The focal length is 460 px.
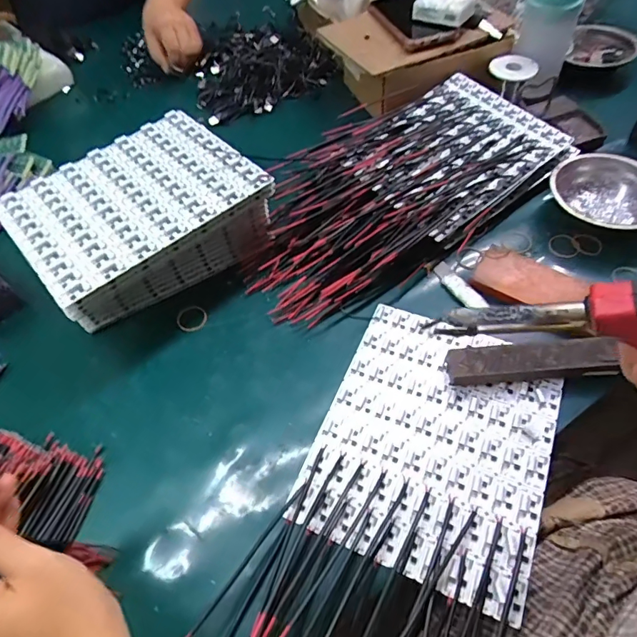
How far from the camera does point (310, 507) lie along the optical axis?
39.9 cm

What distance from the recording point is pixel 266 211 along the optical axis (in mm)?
547

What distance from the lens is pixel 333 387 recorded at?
0.47 meters

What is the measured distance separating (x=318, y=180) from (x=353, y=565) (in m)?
0.41

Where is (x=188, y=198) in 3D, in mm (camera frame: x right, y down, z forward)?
(-136, -126, 486)

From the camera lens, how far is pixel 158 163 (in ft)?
1.70

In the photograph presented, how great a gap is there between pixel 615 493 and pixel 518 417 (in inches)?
6.05

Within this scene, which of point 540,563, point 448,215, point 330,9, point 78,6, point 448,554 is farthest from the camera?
point 78,6

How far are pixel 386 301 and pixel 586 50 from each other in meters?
0.61

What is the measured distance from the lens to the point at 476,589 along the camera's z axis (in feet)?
1.16

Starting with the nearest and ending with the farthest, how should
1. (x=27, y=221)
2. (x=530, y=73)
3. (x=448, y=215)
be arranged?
(x=27, y=221) < (x=448, y=215) < (x=530, y=73)

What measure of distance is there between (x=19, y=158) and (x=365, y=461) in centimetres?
61.8

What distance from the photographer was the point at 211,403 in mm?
462

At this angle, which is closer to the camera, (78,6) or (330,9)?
(330,9)

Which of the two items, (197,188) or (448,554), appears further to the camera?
(197,188)

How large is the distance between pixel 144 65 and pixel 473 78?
0.59 metres

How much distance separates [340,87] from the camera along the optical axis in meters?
0.78

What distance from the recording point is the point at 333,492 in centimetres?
40.6

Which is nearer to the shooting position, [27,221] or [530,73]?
[27,221]

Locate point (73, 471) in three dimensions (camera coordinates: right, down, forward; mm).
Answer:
(-225, 141, 426)

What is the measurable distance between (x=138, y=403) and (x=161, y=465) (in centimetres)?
7.4

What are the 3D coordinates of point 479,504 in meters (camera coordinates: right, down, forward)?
(0.136, 0.157, 0.390)

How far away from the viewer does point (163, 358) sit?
50.0 cm
